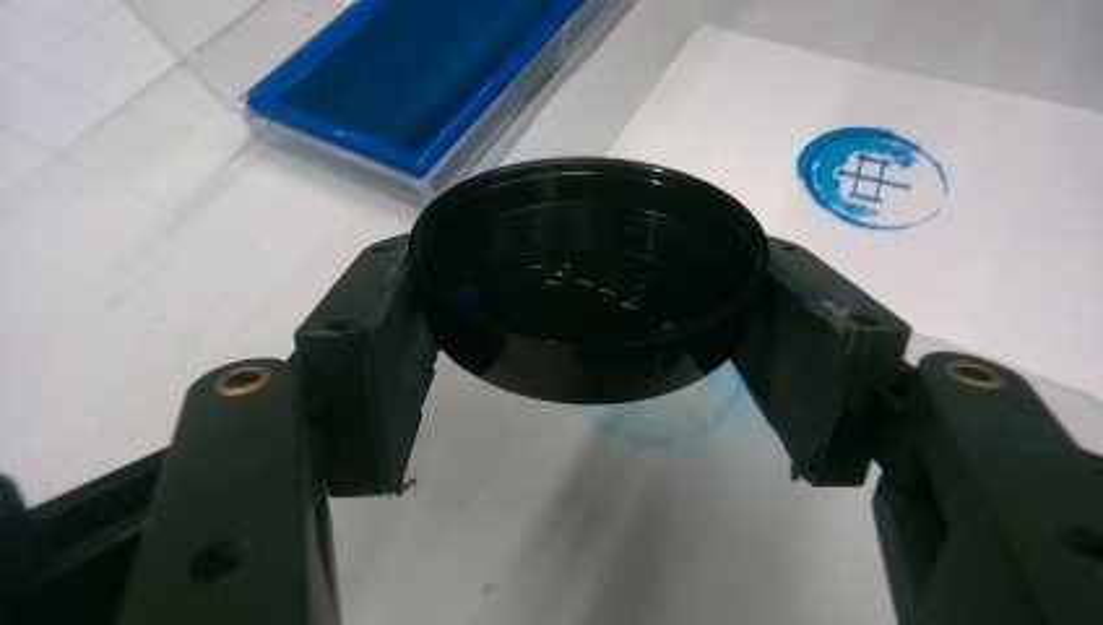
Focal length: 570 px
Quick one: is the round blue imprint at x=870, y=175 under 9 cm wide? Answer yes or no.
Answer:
Yes.
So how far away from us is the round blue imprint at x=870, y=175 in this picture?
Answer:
172 mm.
